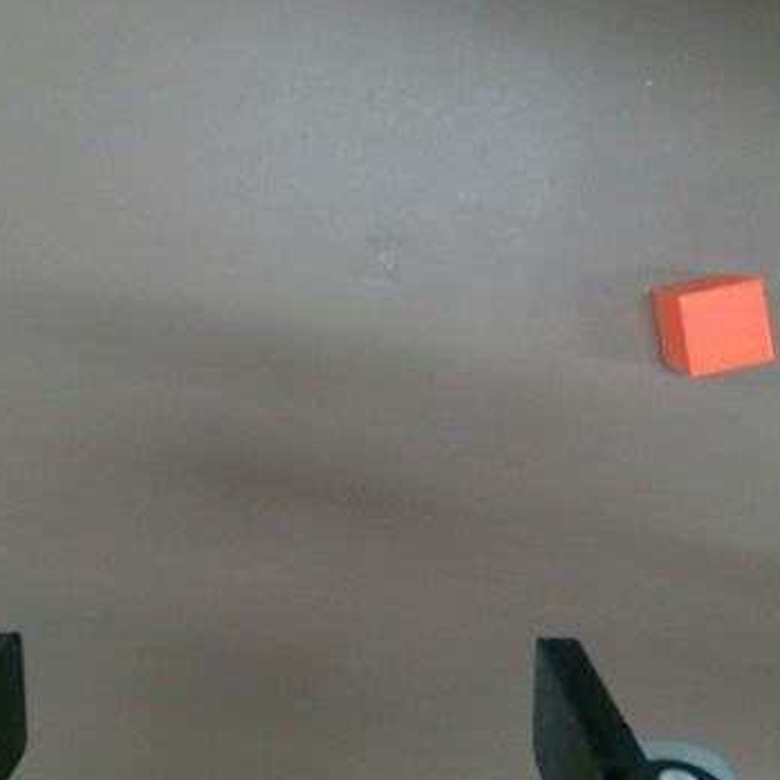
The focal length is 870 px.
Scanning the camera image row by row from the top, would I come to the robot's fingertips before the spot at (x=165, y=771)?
Yes.

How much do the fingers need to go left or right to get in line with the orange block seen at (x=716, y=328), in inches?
I'd say 8.9 in right.

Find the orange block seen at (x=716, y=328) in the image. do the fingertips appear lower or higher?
In the image, the fingertips appear lower than the orange block seen at (x=716, y=328).

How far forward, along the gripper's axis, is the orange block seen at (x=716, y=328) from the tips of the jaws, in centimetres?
About 33.2 cm along the axis.

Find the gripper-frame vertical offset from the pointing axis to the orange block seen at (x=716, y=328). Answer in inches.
Go 1.3 in up.

